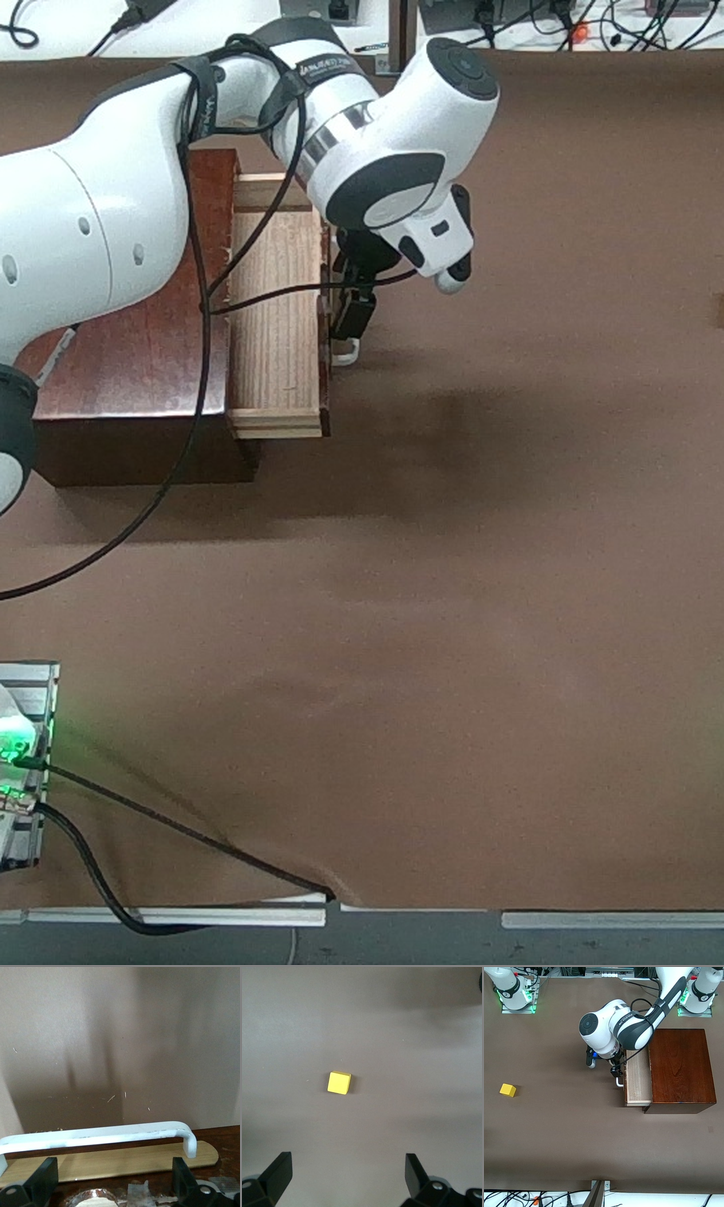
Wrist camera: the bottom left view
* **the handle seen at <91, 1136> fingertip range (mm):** 33
